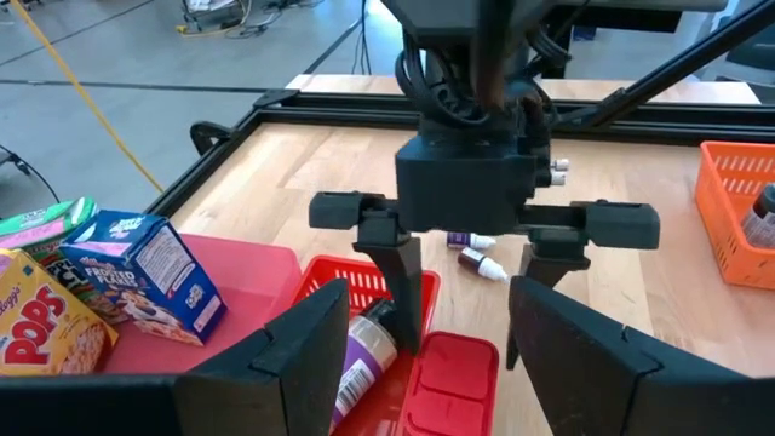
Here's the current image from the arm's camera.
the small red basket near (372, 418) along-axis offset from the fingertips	0.13 m
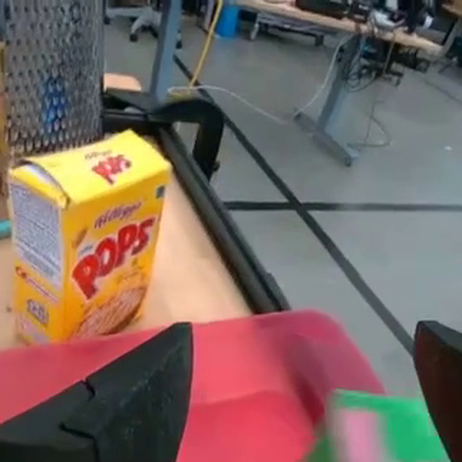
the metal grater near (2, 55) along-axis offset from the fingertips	0.22 m
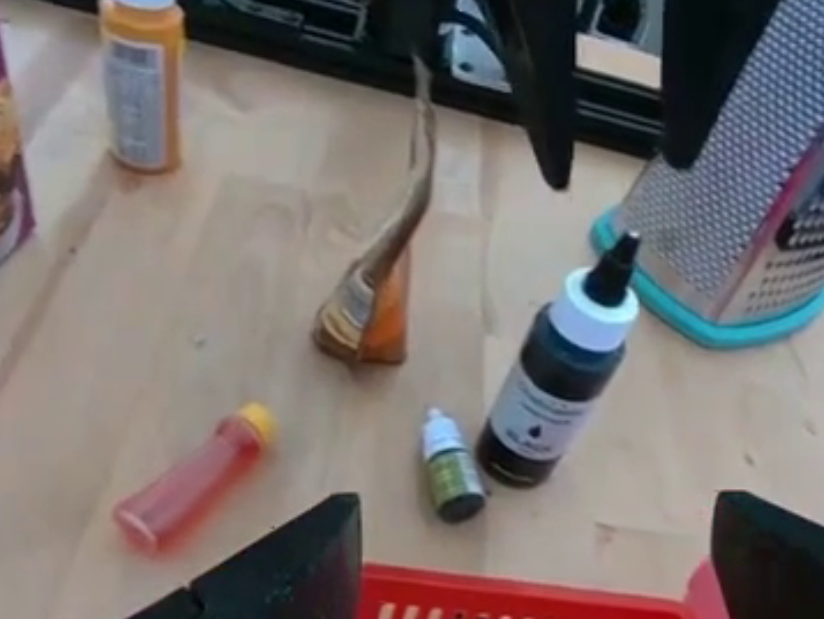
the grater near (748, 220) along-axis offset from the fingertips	0.28 m
